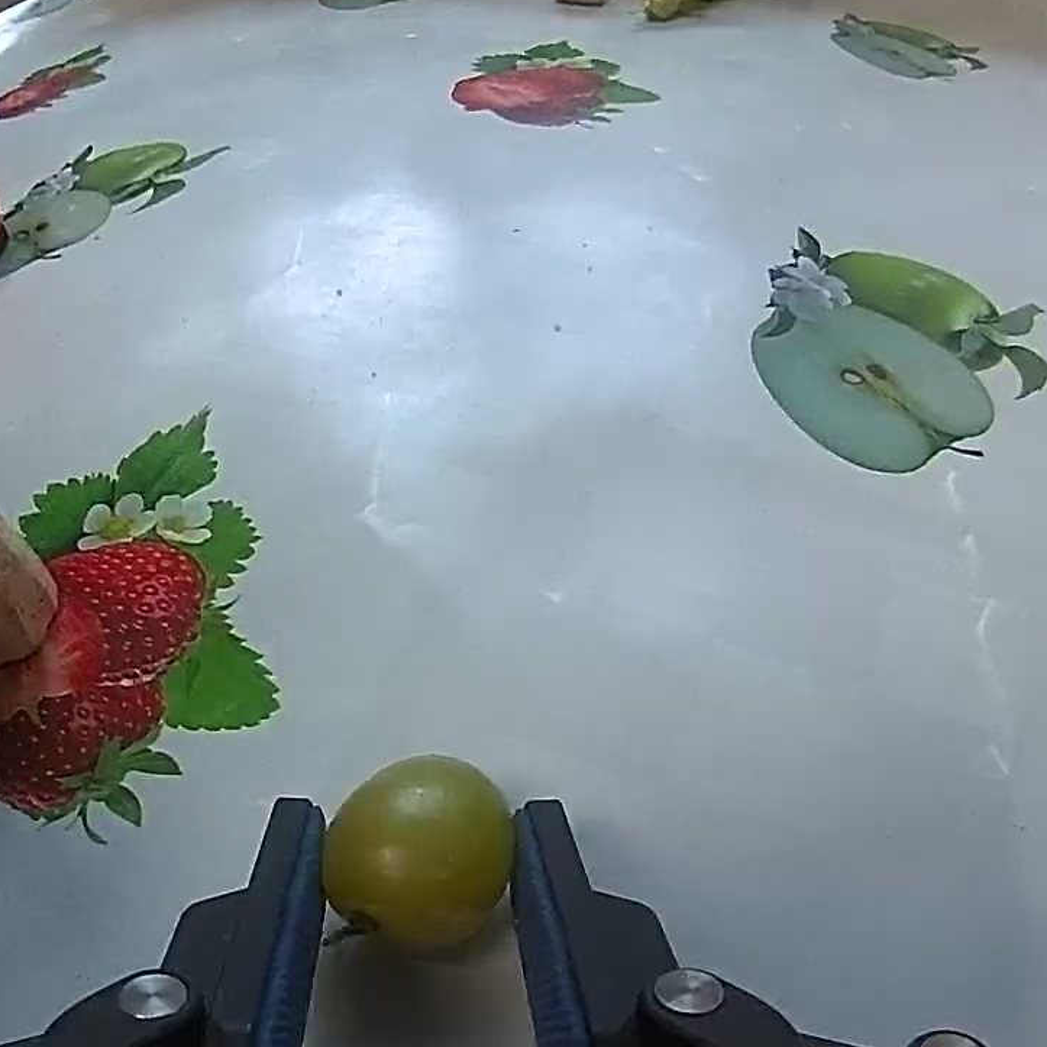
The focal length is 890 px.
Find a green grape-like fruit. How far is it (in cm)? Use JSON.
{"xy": [419, 853], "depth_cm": 11.1}
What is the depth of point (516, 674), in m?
0.15
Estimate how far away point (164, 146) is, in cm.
29.7
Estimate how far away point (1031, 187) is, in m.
0.23
